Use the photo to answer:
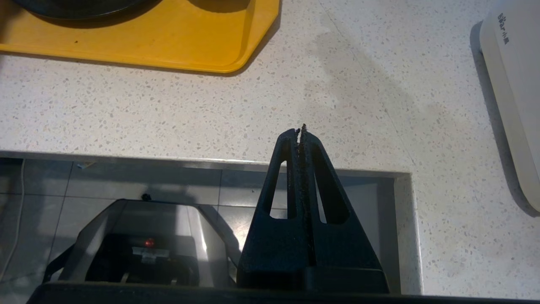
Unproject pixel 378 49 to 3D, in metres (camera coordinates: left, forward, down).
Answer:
(-0.123, 0.306, -0.119)

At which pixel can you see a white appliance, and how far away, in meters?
[512,84], 0.262 meters

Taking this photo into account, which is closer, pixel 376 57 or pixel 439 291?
pixel 439 291

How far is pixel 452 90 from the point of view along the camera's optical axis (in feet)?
0.98

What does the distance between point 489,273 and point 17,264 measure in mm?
1418

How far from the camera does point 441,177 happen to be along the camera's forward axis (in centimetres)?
27.4

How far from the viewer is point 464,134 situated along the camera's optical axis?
28.7 centimetres

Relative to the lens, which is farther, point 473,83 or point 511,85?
point 473,83

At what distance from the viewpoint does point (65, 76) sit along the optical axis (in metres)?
0.29

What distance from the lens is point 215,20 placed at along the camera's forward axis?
0.31 metres

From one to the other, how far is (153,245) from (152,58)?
0.70m

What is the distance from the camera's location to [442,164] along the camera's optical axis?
0.911ft

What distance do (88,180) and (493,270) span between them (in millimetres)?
1294

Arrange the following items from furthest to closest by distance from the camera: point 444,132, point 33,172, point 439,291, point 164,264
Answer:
point 33,172 > point 164,264 > point 444,132 > point 439,291

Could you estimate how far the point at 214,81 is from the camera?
28.8 centimetres

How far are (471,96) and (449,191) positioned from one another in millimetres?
114

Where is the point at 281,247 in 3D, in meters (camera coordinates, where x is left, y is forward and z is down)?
(-0.003, 0.078, 0.027)

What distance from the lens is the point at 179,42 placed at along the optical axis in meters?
0.30
